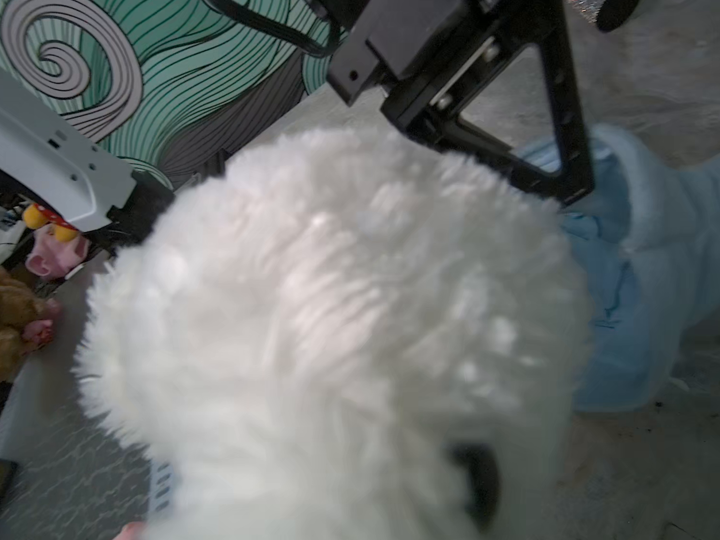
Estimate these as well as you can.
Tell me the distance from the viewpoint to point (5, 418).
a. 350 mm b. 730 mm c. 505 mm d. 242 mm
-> c
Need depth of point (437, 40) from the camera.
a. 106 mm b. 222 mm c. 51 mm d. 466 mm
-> a
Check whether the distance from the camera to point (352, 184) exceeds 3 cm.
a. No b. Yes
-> b
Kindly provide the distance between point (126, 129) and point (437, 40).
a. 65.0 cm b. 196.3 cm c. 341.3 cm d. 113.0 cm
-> a
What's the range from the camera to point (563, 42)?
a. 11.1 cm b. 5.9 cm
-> a
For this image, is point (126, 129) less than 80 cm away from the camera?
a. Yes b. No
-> a
